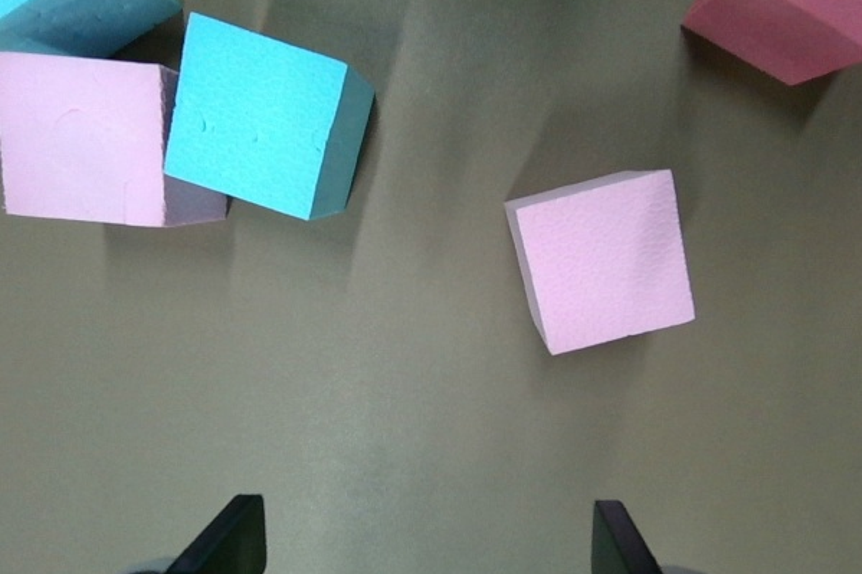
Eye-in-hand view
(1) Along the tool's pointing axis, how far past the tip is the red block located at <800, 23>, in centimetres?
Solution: 5.2
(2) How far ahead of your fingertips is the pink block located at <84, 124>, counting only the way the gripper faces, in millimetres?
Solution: 57
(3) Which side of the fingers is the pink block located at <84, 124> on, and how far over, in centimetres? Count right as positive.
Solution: -13.4
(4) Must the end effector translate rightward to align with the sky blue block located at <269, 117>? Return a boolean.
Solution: False
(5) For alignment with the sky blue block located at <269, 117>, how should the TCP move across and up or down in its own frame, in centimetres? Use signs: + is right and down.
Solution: [-6.2, -13.3]
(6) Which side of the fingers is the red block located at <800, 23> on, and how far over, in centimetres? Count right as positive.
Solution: 13.3
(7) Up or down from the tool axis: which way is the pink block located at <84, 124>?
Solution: up
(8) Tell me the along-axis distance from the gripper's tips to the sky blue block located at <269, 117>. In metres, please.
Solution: 0.054
